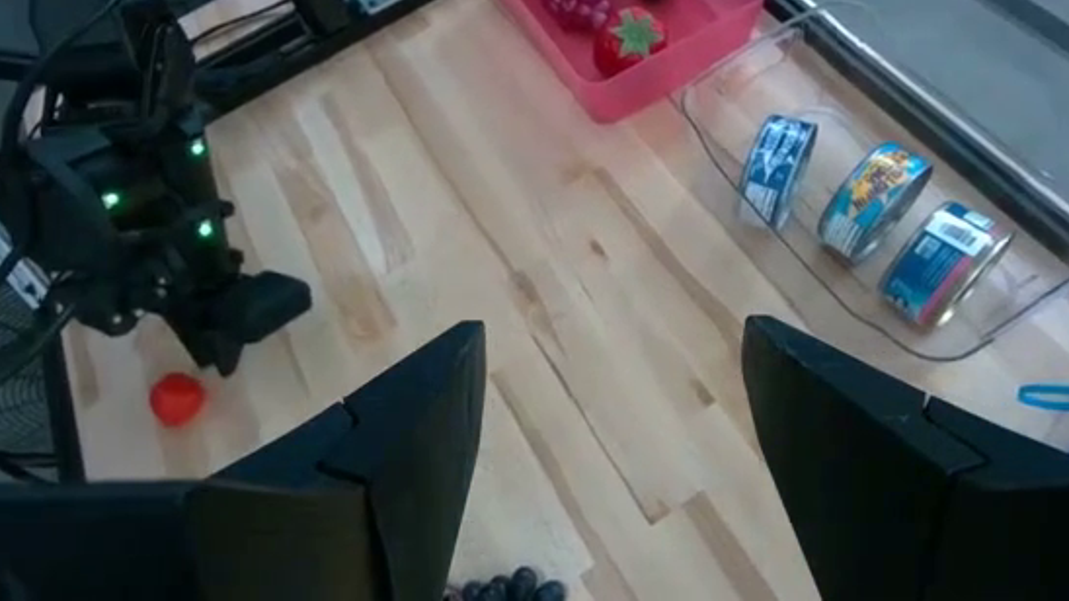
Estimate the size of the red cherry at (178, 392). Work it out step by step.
Actual size ≈ 4.3 cm
Opposite edges: (178, 371), (178, 426)
Size in the image = 426 - 371 = 55 px
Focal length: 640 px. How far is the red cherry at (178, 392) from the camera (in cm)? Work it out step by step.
Distance = focal length * actual size / size in the image = 640 * 4.3 / 55 = 50.0 cm
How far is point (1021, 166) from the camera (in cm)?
48.7
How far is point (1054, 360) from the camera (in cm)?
43.3
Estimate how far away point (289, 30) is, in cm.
69.7
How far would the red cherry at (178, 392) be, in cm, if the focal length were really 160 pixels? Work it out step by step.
Distance = focal length * actual size / size in the image = 160 * 4.3 / 55 = 12.5 cm
